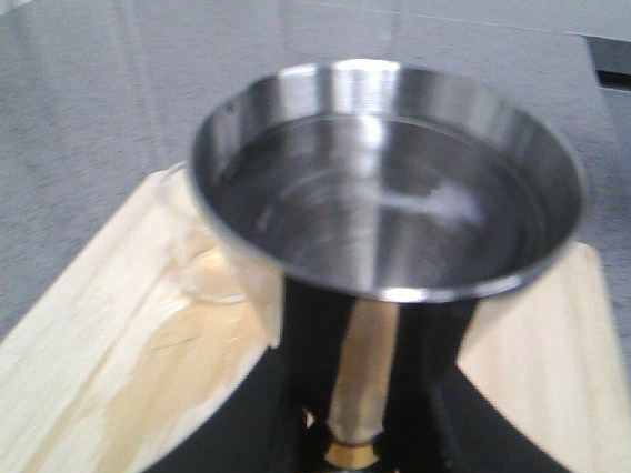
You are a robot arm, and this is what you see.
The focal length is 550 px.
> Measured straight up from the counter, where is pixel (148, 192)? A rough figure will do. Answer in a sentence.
Its height is 2 centimetres.
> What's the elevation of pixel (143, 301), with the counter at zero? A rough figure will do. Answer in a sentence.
It's 2 centimetres up.
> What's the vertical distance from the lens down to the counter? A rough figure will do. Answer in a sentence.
The camera is at 23 centimetres.
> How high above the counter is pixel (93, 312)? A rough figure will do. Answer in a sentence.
It's 2 centimetres up.
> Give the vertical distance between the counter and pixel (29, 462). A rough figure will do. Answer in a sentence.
Its height is 2 centimetres.
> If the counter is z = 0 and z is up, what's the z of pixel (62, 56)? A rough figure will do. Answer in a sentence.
It's 0 centimetres up.
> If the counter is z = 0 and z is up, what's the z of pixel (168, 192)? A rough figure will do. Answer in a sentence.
Its height is 2 centimetres.
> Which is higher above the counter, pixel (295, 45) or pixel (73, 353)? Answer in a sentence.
Pixel (73, 353) is higher.
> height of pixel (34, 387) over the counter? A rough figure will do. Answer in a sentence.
Its height is 2 centimetres.
